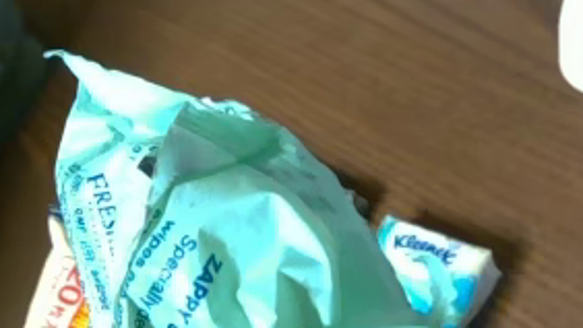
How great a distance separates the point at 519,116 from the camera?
34.3 centimetres

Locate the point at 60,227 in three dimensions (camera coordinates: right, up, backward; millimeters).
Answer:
(-116, -32, -325)

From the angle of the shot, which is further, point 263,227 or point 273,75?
point 273,75

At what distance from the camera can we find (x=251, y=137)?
0.091 m

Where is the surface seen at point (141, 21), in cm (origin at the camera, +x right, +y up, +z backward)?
(-11.1, 10.5, -48.6)

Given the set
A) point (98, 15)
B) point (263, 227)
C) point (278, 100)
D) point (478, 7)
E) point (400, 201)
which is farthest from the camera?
point (98, 15)

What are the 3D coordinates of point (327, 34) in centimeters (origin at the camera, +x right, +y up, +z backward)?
(2.0, 7.8, -41.1)

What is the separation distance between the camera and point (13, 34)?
18.30 inches

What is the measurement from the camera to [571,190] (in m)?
0.319

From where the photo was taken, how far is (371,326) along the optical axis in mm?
74

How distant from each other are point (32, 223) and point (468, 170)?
0.953 feet

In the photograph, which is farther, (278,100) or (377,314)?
(278,100)

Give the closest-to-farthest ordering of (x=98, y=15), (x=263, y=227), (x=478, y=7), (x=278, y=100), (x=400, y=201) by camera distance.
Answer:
1. (x=263, y=227)
2. (x=400, y=201)
3. (x=478, y=7)
4. (x=278, y=100)
5. (x=98, y=15)

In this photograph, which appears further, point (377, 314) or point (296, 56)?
point (296, 56)

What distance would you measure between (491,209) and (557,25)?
0.102 meters

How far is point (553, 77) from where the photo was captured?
34.4 cm

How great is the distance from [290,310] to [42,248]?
1.324ft

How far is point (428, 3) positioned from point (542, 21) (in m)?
0.062

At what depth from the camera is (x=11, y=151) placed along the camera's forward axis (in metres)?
0.490

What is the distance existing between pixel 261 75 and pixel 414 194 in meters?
0.128

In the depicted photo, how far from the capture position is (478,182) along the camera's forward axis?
0.338 m

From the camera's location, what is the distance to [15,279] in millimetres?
435

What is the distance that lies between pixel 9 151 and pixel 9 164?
0.012 metres
